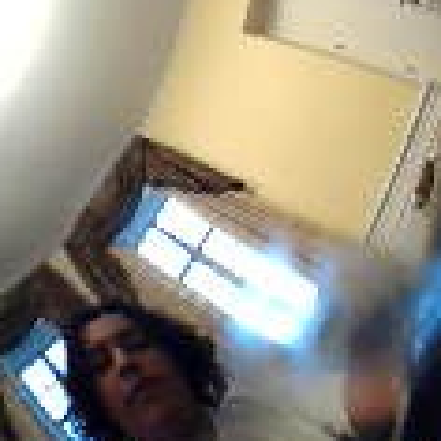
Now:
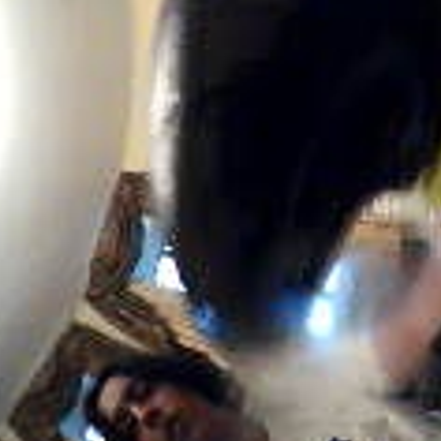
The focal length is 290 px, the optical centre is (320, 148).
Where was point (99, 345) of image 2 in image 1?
[60, 295]
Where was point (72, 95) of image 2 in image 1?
[111, 48]
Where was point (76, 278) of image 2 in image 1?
[62, 222]
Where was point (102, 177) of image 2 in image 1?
[116, 134]
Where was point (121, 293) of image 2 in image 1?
[99, 251]
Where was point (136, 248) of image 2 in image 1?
[128, 213]
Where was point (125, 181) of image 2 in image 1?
[137, 146]
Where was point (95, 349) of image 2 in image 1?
[56, 297]
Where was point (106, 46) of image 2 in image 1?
[157, 11]
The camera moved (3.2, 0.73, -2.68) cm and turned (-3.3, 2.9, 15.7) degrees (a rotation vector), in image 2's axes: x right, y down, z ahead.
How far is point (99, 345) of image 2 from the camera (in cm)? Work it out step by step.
In image 1: (60, 295)
Lens distortion: too large to triangulate
Depth by eye: about 206.1 cm
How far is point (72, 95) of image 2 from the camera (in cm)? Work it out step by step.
In image 1: (111, 48)
Lens distortion: too large to triangulate
Depth by eye: about 228.9 cm
